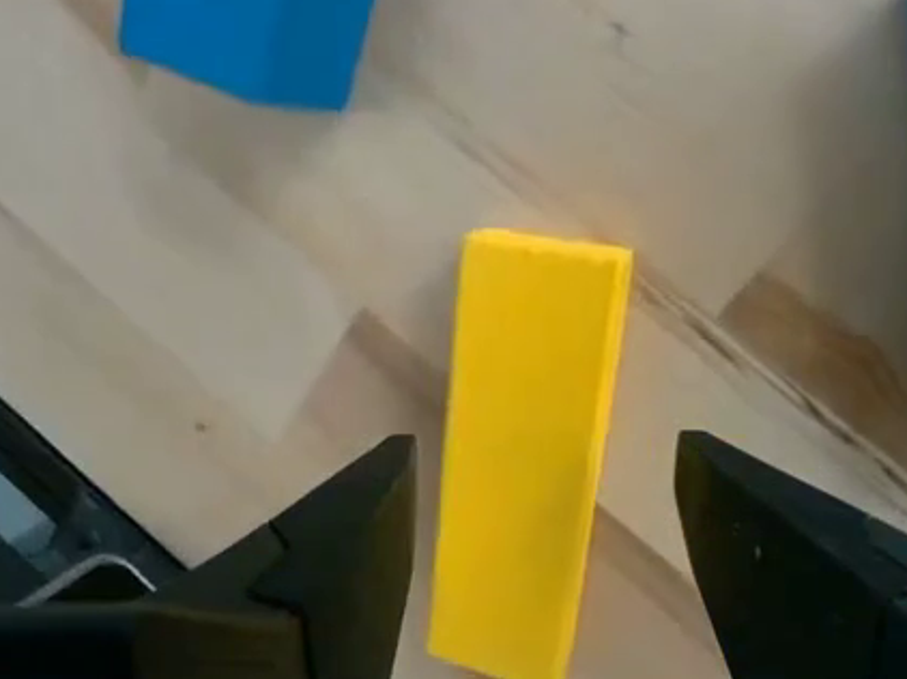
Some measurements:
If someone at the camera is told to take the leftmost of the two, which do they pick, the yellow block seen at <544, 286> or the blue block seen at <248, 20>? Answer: the blue block
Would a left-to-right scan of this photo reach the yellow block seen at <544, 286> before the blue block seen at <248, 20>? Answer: no
